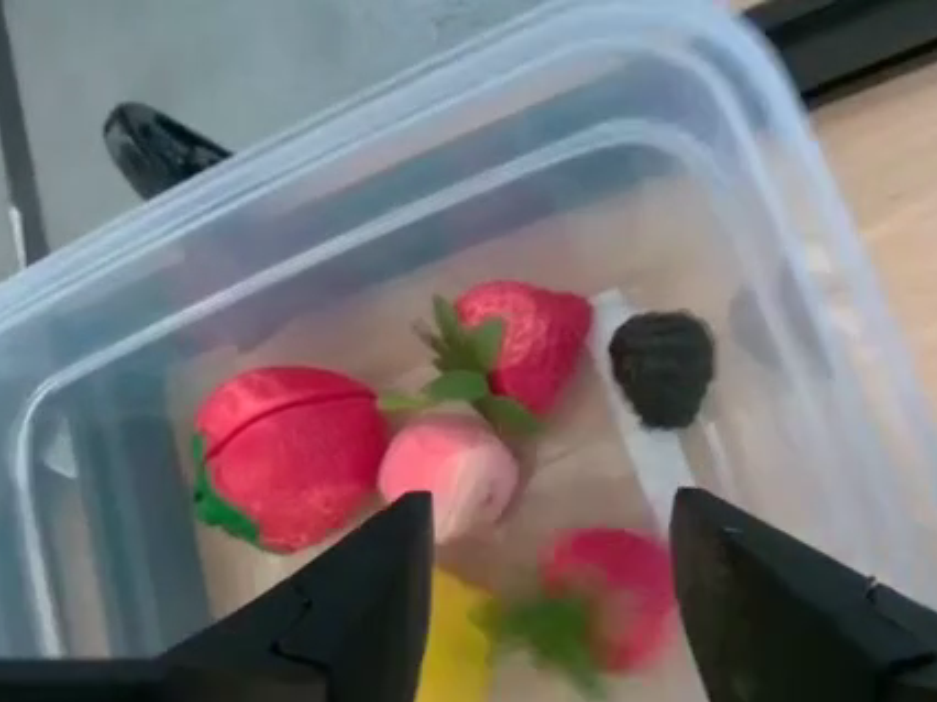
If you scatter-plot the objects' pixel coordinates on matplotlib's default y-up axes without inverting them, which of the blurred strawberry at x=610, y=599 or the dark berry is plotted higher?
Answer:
the blurred strawberry
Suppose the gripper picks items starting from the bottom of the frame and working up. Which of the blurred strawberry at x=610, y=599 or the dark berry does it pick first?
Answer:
the blurred strawberry
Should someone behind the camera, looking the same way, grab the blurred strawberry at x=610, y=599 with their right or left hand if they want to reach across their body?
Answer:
left
